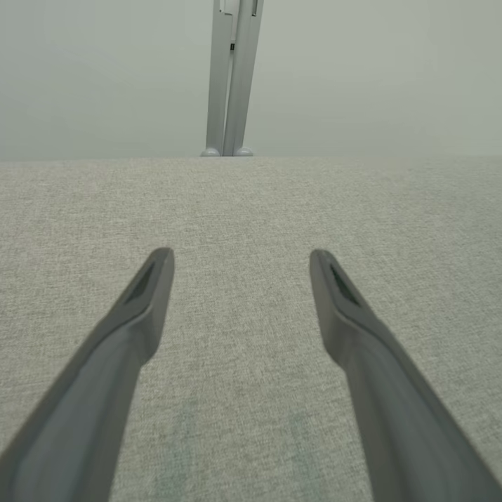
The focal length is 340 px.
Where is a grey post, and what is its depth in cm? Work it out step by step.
Pixel: (230, 71)
Endpoints: (209, 76), (252, 79)
Size in pixels = √((252 − 209)² + (79 − 76)²) = 43 px
Physical size ≈ 7.6 cm
Distance = focal length × physical size / size in pixels = 340 × 7.6 / 43 = 60.1 cm
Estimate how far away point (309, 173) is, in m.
0.347
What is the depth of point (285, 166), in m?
0.357
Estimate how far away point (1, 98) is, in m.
0.534
